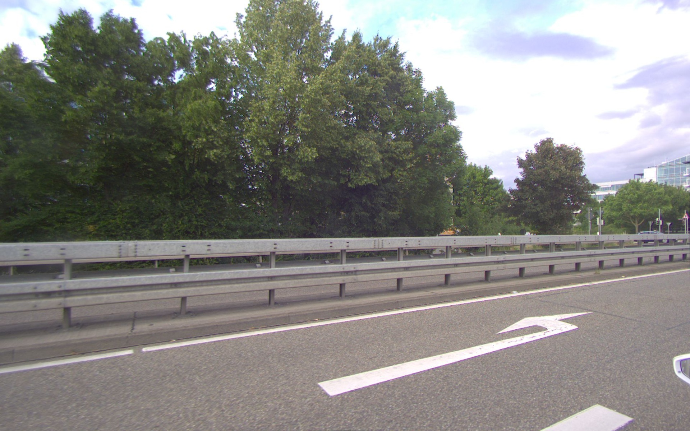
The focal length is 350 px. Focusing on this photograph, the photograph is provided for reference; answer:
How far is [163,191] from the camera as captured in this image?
15.8 m

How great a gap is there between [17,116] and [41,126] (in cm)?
70

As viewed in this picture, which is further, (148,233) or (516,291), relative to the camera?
(148,233)

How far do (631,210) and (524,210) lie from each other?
49306 mm

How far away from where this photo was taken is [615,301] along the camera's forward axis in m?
6.57

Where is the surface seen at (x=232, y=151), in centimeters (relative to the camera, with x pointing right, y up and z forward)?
(-517, 289, 1593)

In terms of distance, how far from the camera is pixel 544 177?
2938 cm

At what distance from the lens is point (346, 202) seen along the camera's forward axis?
2078 cm

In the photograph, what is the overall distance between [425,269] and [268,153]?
35.7 feet

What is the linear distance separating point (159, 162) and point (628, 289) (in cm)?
1747

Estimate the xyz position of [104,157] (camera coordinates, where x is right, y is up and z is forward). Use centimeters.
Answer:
(-939, 223, 1367)

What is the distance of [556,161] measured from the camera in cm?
2969

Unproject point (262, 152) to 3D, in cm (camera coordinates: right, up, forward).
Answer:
(-376, 278, 1551)

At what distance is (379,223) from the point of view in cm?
2091

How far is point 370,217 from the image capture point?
2150cm

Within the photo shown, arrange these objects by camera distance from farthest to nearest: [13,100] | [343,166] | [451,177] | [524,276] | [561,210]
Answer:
[561,210] → [451,177] → [343,166] → [13,100] → [524,276]

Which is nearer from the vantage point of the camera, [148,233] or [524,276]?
[524,276]

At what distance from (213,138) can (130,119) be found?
10.9 feet

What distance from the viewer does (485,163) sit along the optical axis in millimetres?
57160

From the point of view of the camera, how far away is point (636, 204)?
210 ft

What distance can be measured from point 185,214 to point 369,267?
12.8 m

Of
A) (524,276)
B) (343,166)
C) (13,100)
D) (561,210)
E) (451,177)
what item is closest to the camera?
(524,276)
